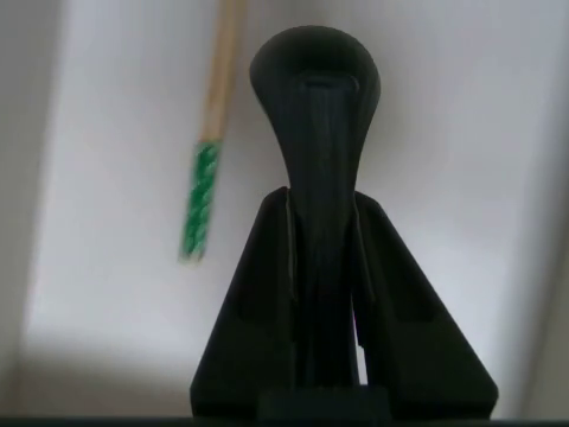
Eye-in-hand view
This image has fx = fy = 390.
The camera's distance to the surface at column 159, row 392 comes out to 251 mm.
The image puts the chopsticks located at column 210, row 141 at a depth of 229 mm.
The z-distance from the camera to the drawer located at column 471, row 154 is 224 mm.
